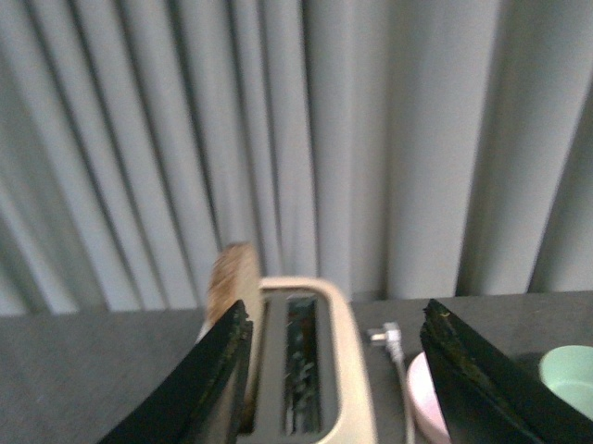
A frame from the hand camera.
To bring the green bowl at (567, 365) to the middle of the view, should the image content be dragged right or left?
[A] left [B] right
A
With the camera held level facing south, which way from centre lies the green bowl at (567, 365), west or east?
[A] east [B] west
B
